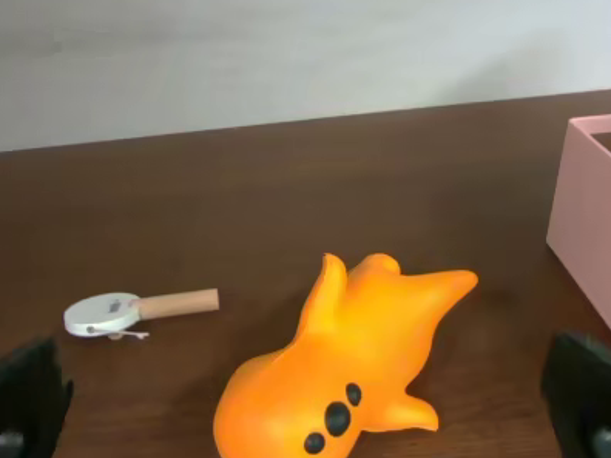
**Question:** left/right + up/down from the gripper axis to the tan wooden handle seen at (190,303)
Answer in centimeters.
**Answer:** left 8 / down 15

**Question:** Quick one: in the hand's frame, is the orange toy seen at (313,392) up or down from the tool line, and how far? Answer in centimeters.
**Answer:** down 10

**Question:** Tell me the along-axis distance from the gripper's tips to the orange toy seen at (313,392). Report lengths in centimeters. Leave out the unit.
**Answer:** 8

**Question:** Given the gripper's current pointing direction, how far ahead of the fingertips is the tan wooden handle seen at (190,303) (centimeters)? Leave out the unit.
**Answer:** 20

